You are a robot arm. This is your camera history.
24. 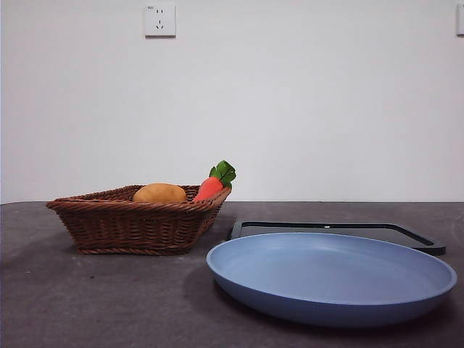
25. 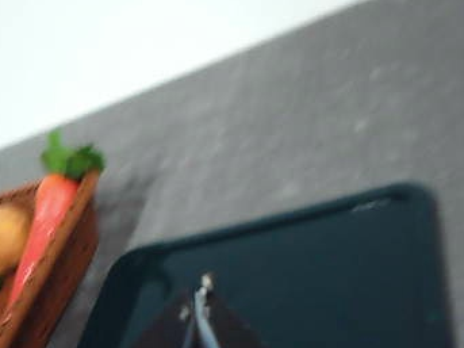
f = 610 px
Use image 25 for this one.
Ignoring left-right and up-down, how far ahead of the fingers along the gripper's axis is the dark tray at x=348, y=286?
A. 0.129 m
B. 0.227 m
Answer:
B. 0.227 m
